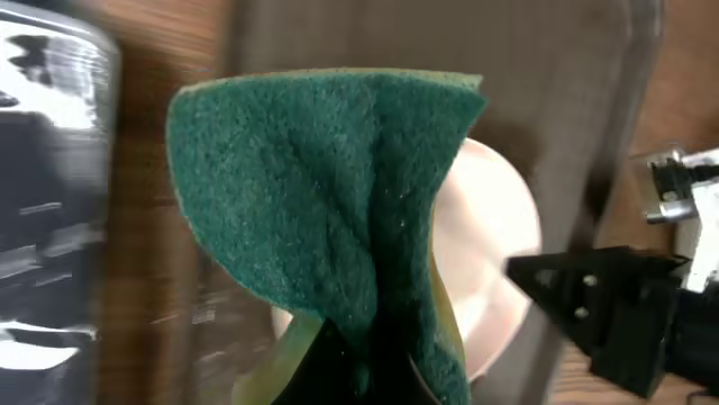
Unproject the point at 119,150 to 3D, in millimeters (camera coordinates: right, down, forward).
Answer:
(-120, -27, 180)

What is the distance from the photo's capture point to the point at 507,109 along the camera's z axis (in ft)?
0.84

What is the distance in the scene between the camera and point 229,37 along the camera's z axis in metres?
0.19

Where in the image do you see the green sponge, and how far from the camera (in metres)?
(326, 191), 0.094 metres

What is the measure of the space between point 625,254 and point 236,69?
0.778ft

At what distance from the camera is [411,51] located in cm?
22.3

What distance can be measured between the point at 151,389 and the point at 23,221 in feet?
0.37

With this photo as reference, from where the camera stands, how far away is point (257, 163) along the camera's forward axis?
9.1 cm

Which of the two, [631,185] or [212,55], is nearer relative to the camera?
[212,55]

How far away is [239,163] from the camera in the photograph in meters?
0.09

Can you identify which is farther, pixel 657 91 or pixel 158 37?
pixel 657 91

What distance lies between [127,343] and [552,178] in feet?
1.00

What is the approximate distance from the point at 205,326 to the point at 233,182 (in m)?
0.15

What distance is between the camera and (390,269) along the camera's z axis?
0.10m

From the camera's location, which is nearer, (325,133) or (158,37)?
(325,133)

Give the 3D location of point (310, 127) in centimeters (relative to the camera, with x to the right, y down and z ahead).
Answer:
(-1.2, -1.9, 9.0)

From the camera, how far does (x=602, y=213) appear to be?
31.0 centimetres

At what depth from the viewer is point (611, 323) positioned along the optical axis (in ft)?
0.65
